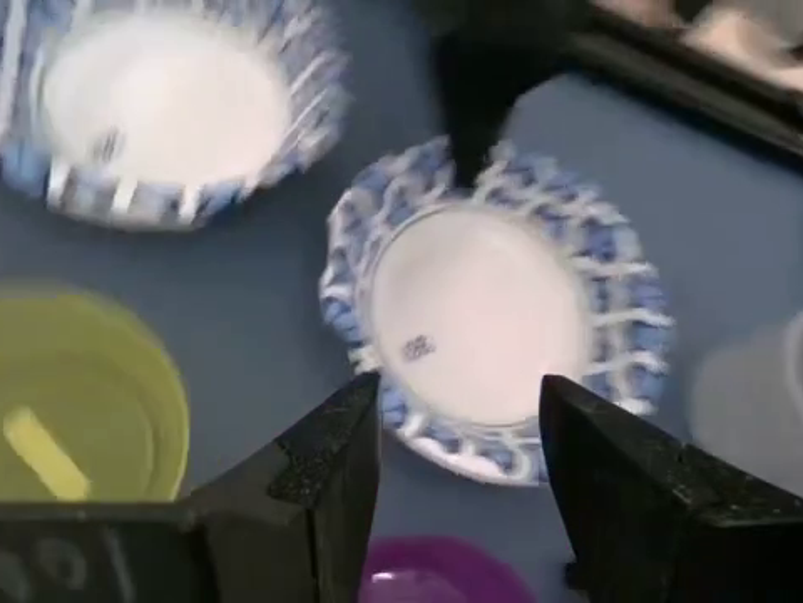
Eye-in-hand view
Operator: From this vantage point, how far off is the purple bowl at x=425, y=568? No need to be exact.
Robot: 24cm
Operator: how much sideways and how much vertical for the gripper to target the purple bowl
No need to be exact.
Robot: left: 0cm, down: 13cm
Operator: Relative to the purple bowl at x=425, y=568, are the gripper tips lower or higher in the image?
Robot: higher
